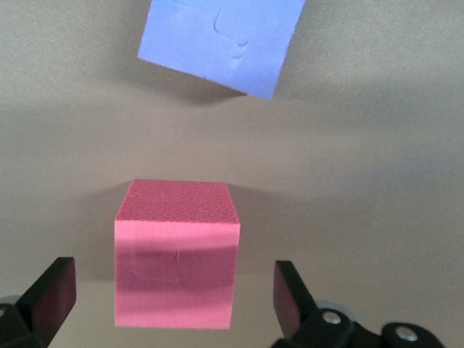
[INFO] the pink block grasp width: 0.057 metres
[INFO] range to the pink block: 0.157 metres
